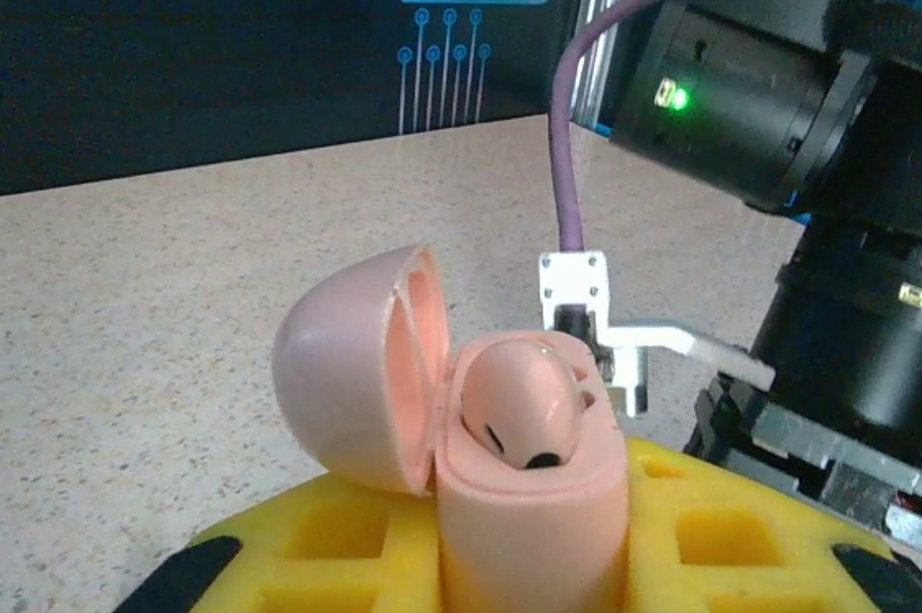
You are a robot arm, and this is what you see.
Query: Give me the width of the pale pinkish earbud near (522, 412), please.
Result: 12mm.
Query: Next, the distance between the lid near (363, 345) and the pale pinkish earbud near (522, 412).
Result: 17mm.
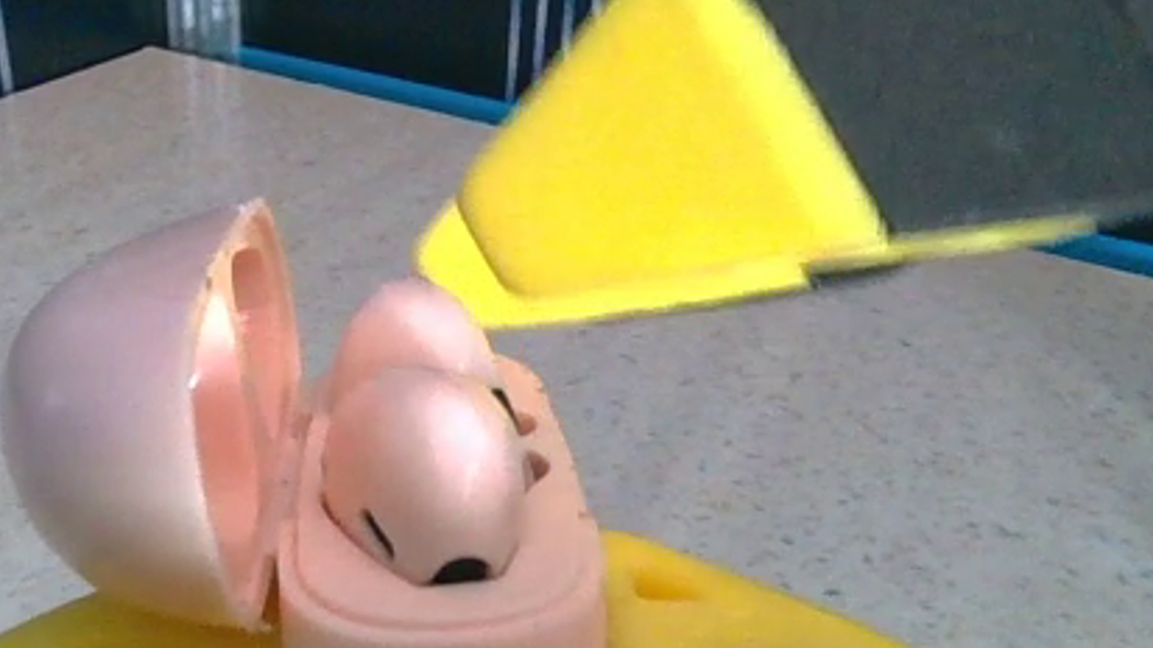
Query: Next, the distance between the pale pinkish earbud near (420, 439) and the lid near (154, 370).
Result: 16mm.
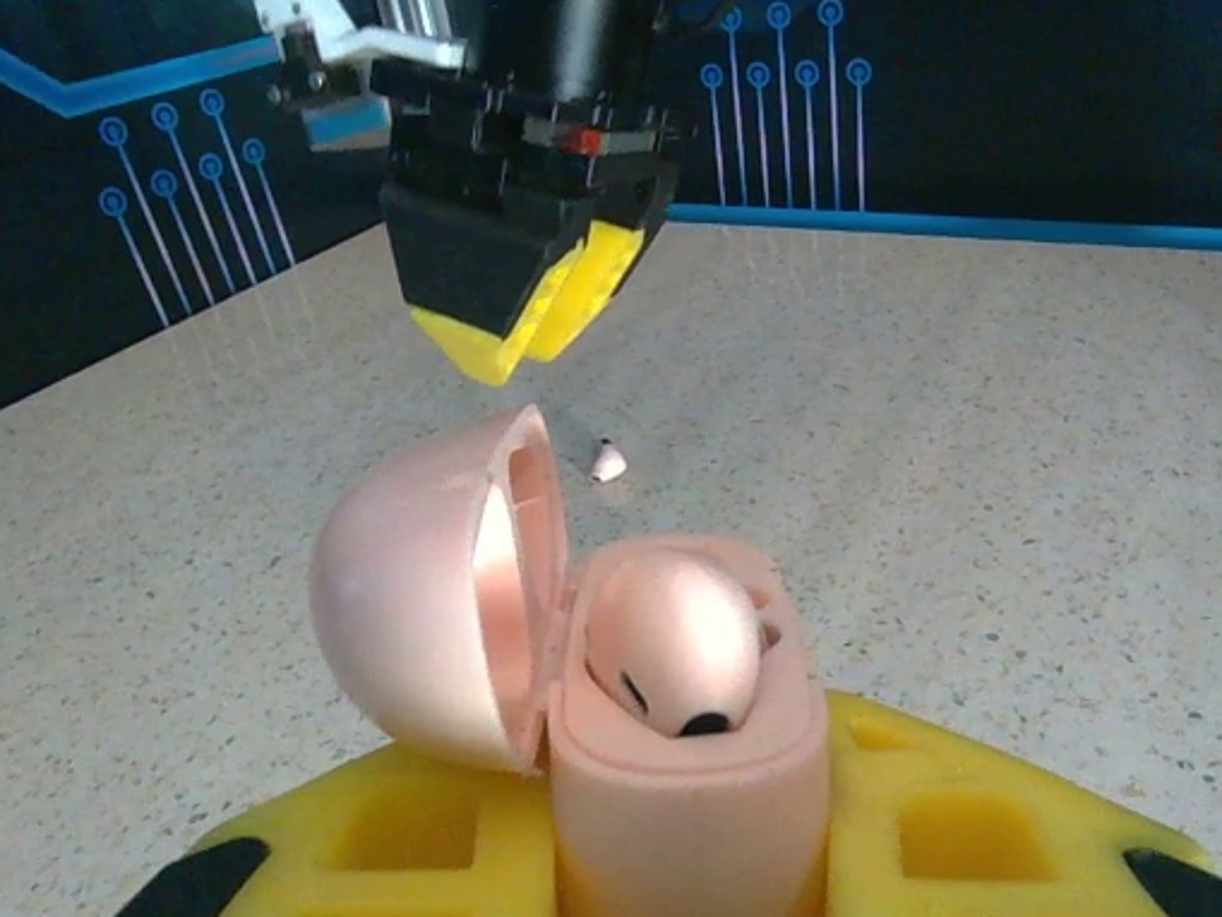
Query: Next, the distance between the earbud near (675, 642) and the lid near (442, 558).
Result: 17mm.
